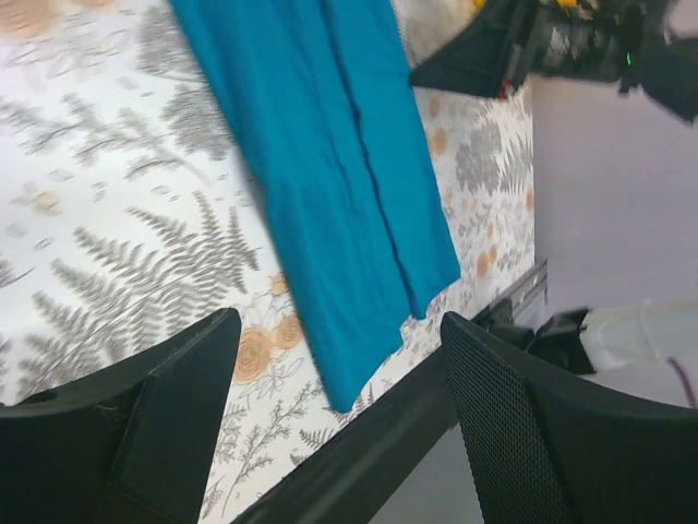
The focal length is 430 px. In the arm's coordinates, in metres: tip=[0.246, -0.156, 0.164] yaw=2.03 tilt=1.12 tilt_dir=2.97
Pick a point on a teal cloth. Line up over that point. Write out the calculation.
Teal cloth: pixel (307, 75)
Going straight down, the gripper lands at: (140, 286)
Offset right in the image ~ 0.123 m
Offset up in the image ~ 0.149 m
Image right, in the arm's axes = (cos(yaw), sin(yaw)) = (cos(2.03), sin(2.03)) = (-0.443, 0.896)
Image up, in the arm's axes = (-sin(yaw), cos(yaw)) = (-0.896, -0.443)
Move = offset right * image right + offset up * image up = 0.123 * (-0.443, 0.896) + 0.149 * (-0.896, -0.443) = (-0.188, 0.044) m
Target = tip + move = (0.246, -0.156) + (-0.188, 0.044) = (0.058, -0.112) m
Length of the move = sqrt((-0.188)**2 + 0.044**2) = 0.193 m
Lined up already (within 0.02 m)? 0.193 >= 0.02, so no
